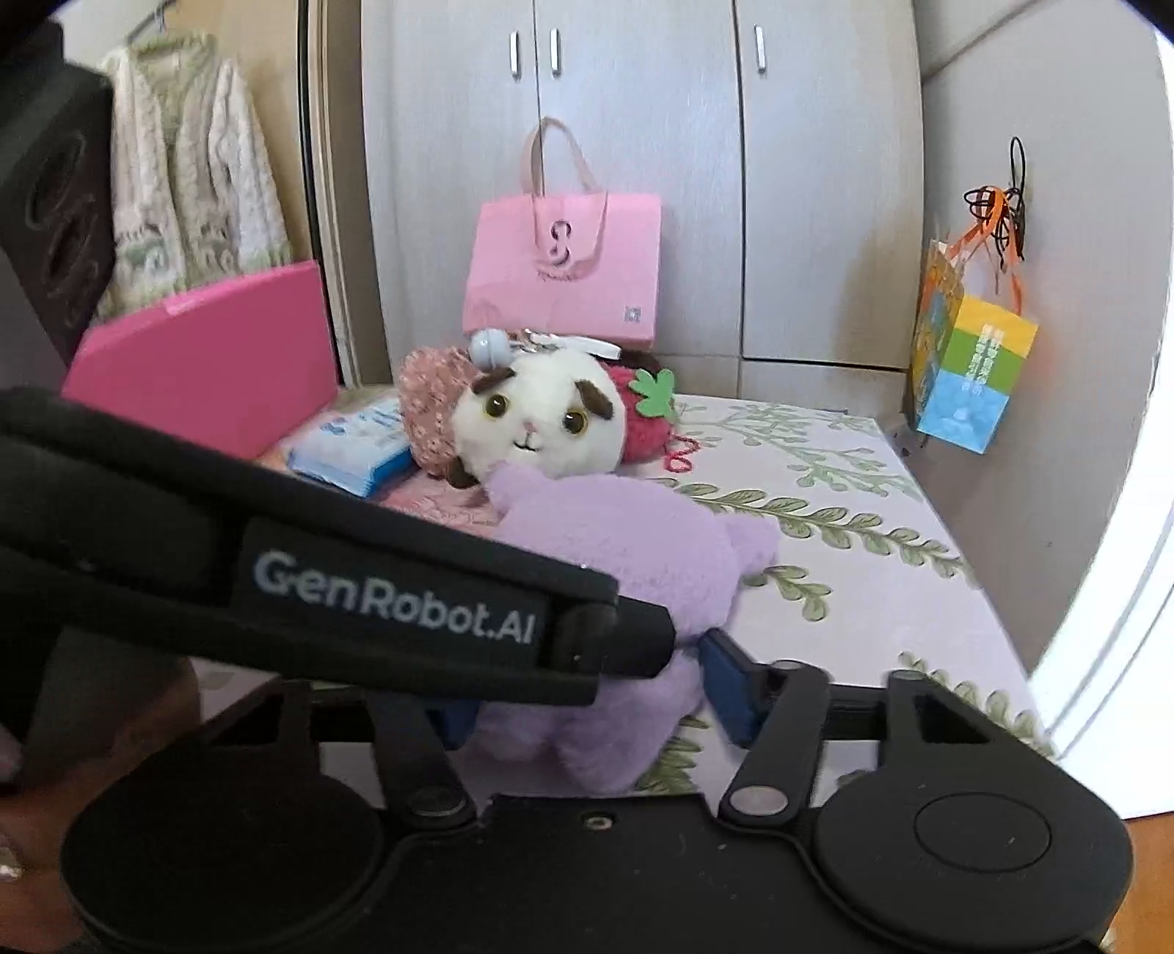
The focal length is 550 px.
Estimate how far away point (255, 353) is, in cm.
28.7
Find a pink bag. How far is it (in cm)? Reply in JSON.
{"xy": [562, 271], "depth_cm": 81.0}
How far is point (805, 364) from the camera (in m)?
0.964
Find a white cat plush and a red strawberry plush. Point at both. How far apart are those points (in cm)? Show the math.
White cat plush: at (539, 425), depth ~ 20.9 cm
Red strawberry plush: at (642, 423), depth ~ 26.3 cm
Difference in the image plane ~ 4.5 cm
Depth difference = 26.3 - 20.9 = 5.4 cm
Distance = sqrt(difference in the image plane**2 + depth difference**2) = sqrt(4.5**2 + 5.4**2) = 7.0 cm
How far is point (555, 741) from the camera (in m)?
0.123
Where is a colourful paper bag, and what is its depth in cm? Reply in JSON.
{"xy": [968, 366], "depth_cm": 52.2}
